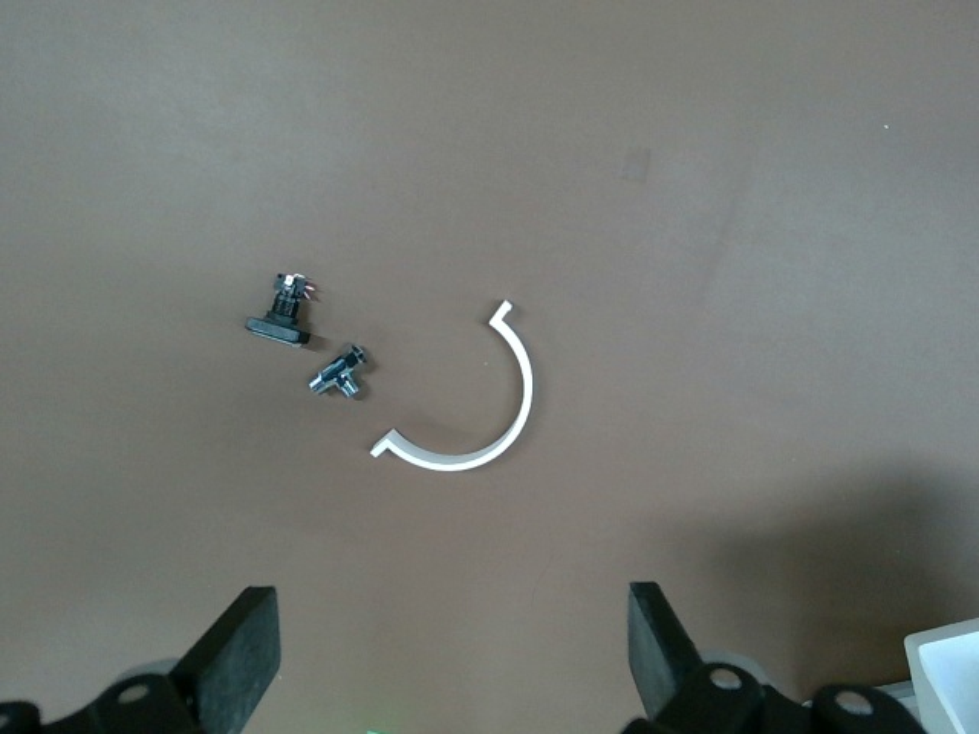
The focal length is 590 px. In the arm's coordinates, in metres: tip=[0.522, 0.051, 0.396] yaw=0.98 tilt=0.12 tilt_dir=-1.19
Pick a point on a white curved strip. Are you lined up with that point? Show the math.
White curved strip: at (510, 431)
Spot straight below the gripper: (512, 359)
Error right in the image ≈ -0.003 m
Error up in the image ≈ -0.067 m
Image right, in the arm's axes = (cos(yaw), sin(yaw)) = (cos(0.98), sin(0.98)) = (0.557, 0.830)
Image up, in the arm's axes = (-sin(yaw), cos(yaw)) = (-0.830, 0.557)
Move = error right × image right + error up × image up = -0.003 × (0.557, 0.830) + (-0.067) × (-0.830, 0.557) = (0.054, -0.040) m
New position = tip + move = (0.522, 0.051) + (0.054, -0.040) = (0.576, 0.011) m
Distance to move = √(0.054² + (-0.040)²) = 0.067 m
Lined up (within 0.02 m)? 0.067 ≥ 0.02, so no
